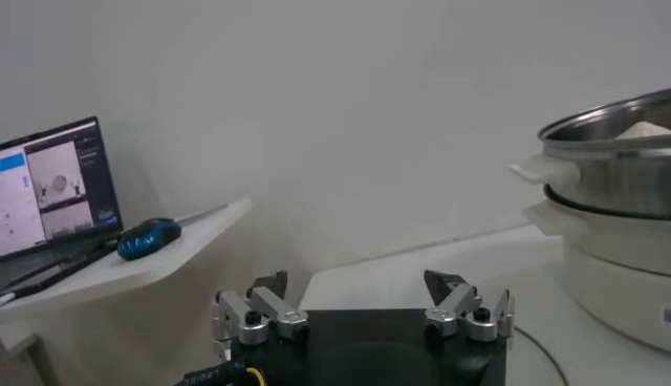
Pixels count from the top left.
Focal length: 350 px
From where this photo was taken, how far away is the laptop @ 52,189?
68.9 centimeters.
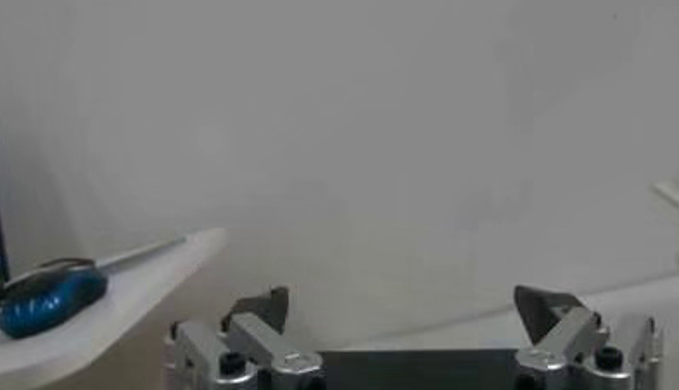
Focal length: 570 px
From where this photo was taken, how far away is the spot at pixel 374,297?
75.5 centimeters.
